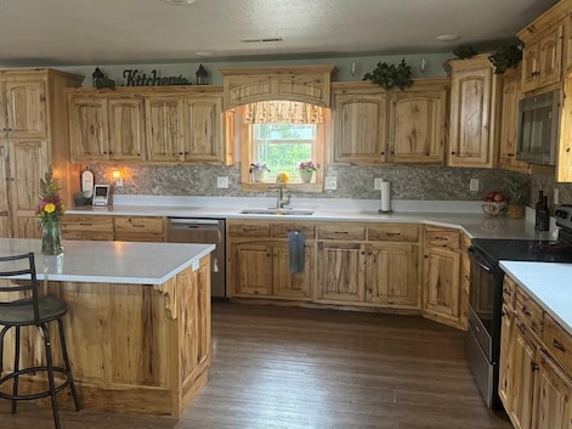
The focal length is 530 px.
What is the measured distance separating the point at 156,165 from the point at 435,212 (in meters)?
3.08

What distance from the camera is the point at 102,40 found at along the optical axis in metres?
4.40

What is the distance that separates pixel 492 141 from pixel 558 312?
2.73 m

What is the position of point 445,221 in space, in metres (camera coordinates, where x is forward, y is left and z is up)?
(4.81, -1.41, -0.06)

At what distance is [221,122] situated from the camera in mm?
5411

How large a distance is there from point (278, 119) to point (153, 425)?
137 inches

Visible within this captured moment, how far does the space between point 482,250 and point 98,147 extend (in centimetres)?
409

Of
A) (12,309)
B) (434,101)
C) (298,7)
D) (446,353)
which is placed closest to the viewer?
(12,309)

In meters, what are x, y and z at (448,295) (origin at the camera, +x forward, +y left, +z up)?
(4.76, -1.43, -0.71)

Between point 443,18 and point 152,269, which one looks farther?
point 443,18

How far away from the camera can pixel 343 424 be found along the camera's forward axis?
3057mm

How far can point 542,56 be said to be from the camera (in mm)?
3389

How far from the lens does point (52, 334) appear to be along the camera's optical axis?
3.20 m

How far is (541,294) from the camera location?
2.47 m

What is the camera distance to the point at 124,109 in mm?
5554

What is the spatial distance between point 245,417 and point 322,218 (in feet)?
7.72

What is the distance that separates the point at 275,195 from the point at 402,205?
1359mm

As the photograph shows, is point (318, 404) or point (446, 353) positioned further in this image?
point (446, 353)

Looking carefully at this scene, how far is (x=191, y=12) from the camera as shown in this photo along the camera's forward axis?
3495 millimetres

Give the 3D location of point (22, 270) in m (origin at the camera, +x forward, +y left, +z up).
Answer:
(2.85, 1.46, -0.31)

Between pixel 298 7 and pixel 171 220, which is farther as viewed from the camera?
pixel 171 220

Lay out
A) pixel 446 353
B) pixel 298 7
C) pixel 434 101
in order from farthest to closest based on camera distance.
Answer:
pixel 434 101, pixel 446 353, pixel 298 7

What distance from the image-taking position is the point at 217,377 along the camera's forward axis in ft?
11.9
